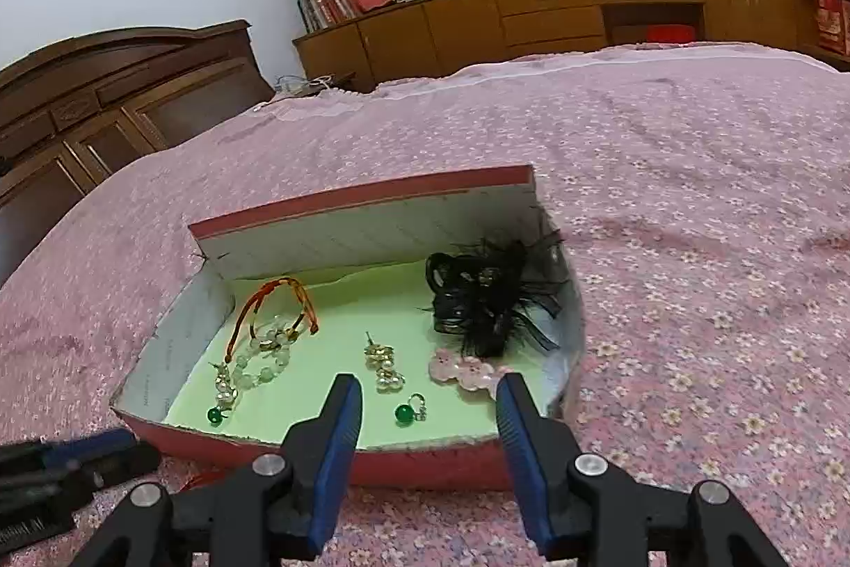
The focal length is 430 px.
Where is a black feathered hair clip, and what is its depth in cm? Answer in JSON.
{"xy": [485, 291], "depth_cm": 23.5}
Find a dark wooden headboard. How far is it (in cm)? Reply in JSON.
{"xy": [75, 109], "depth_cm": 89.1}
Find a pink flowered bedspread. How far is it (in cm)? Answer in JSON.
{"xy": [771, 222], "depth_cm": 23.8}
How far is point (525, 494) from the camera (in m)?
0.080
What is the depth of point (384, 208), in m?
0.277
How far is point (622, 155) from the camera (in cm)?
36.4
